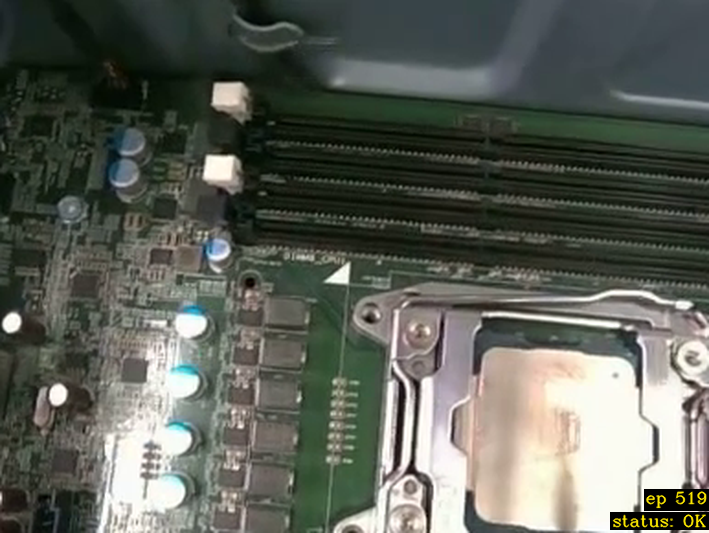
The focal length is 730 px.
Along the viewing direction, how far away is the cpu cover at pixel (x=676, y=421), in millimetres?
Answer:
roughly 178 millimetres
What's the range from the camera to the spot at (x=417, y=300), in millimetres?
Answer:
roughly 186 millimetres
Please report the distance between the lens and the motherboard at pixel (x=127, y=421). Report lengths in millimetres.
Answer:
roughly 179 millimetres
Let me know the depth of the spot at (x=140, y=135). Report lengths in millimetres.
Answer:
roughly 192 millimetres
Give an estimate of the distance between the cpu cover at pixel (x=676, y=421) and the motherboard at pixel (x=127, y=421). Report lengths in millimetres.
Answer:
roughly 136 millimetres
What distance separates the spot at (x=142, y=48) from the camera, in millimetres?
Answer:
roughly 194 millimetres
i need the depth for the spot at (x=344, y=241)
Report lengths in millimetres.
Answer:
roughly 194 millimetres
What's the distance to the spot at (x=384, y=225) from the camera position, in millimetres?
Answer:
roughly 195 millimetres
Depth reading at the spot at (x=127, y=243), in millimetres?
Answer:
roughly 192 millimetres
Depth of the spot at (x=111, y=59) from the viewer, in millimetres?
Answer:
roughly 195 millimetres
